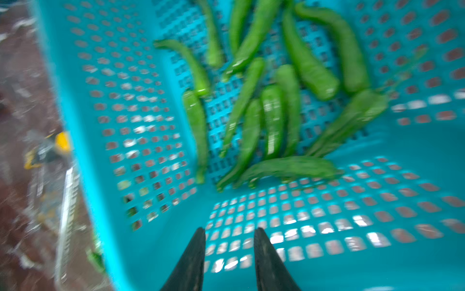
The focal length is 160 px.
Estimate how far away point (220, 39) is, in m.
0.182
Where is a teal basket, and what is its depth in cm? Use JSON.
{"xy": [370, 231], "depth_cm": 9.4}
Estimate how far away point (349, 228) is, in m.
0.100
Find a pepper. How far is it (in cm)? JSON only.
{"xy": [252, 118], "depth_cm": 16.3}
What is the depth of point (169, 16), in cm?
20.6
